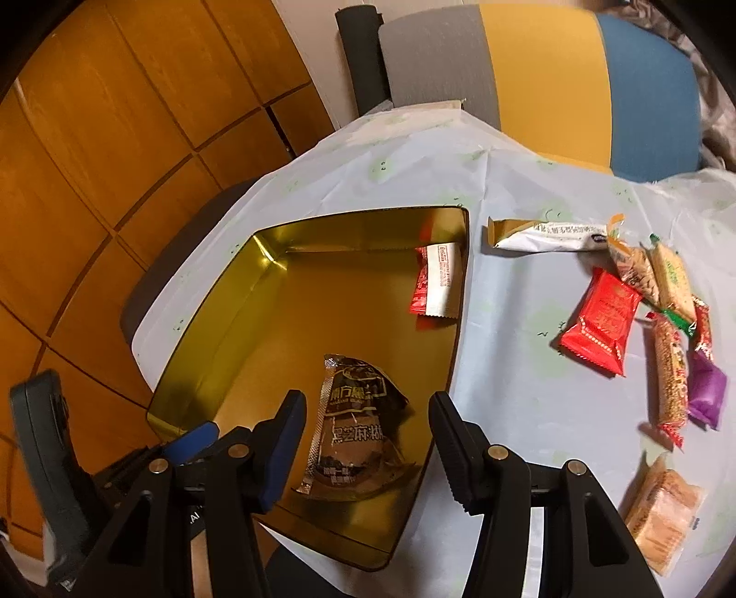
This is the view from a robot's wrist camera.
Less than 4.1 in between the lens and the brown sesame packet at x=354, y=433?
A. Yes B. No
B
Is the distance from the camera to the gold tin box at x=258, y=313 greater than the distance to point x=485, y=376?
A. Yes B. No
A
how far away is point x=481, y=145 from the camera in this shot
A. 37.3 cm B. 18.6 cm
A
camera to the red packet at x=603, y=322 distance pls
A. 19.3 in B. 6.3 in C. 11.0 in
B
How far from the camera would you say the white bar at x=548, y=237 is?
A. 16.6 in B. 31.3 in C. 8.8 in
C
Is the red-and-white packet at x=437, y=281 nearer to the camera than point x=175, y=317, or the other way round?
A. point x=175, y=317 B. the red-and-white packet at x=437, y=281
B
